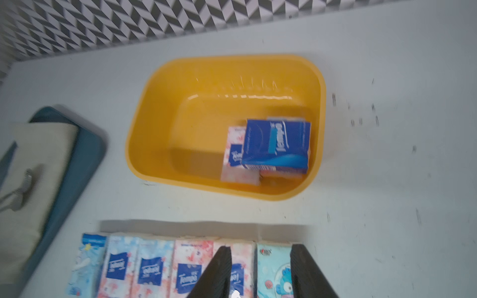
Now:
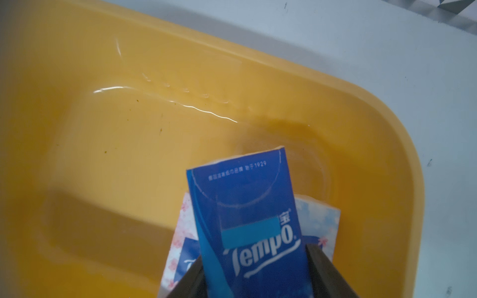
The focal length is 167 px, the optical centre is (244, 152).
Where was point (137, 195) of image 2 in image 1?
[206, 144]
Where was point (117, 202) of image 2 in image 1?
[197, 150]
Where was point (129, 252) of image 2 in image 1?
[208, 171]
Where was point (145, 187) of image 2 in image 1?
[209, 139]
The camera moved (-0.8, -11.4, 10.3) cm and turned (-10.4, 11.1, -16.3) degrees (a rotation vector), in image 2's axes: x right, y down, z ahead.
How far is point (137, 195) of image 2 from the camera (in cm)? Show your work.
Same point in image 1: (206, 144)
Lens distortion: small
Corrected for the turn = (206, 144) rotated by (10.4, -11.1, 16.3) degrees = (177, 95)
Parallax in y = 95 - 195 = -100 px
Pixels from centre = 95 - 152 = -57 px
Depth = (focal length · move down - pixels from centre · move ahead) / parallax = (167 · (-11.4) - (-57) · 10.3) / (-100) = (-1903.8 - (-587.1)) / (-100) = -1316.7 / (-100) = 13.2 cm
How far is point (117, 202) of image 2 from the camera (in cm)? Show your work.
Same point in image 1: (197, 150)
Lens distortion: small
Corrected for the turn = (197, 150) rotated by (10.4, -11.1, 16.3) degrees = (165, 99)
Parallax in y = 99 - 202 = -103 px
Pixels from centre = 99 - 152 = -53 px
Depth = (focal length · move down - pixels from centre · move ahead) / parallax = (167 · (-11.4) - (-53) · 10.3) / (-103) = (-1903.8 - (-545.9)) / (-103) = -1357.9 / (-103) = 13.2 cm
